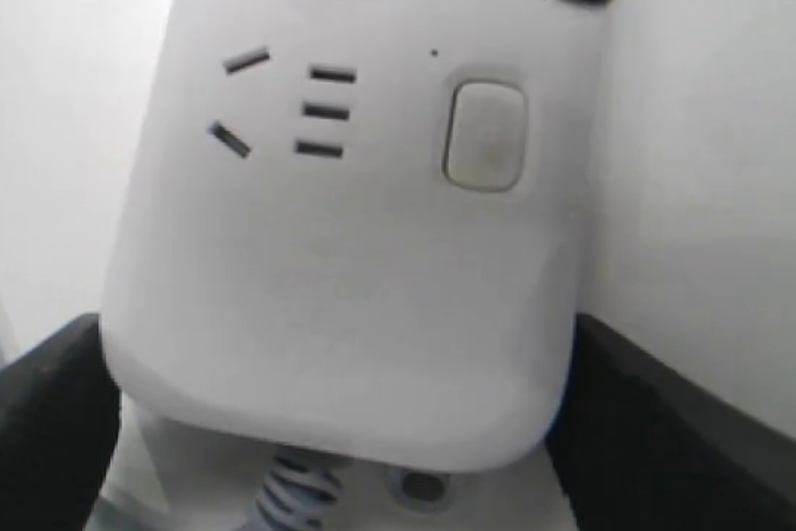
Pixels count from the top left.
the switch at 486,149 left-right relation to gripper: right
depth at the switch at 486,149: 107 mm
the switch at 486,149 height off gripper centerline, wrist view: up by 42 mm
